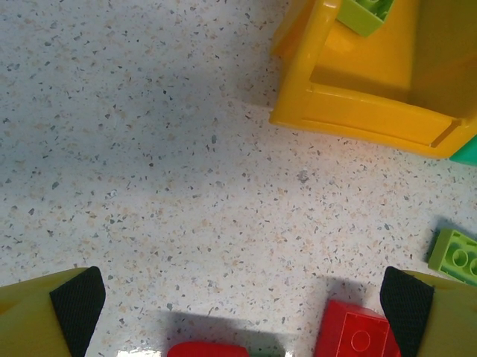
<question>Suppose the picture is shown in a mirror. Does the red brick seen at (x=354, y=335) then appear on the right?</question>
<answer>no</answer>
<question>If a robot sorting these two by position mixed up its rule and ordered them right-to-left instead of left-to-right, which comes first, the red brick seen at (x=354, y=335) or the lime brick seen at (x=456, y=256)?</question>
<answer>the lime brick</answer>
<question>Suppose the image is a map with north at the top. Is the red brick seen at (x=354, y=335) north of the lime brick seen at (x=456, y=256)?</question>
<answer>no</answer>
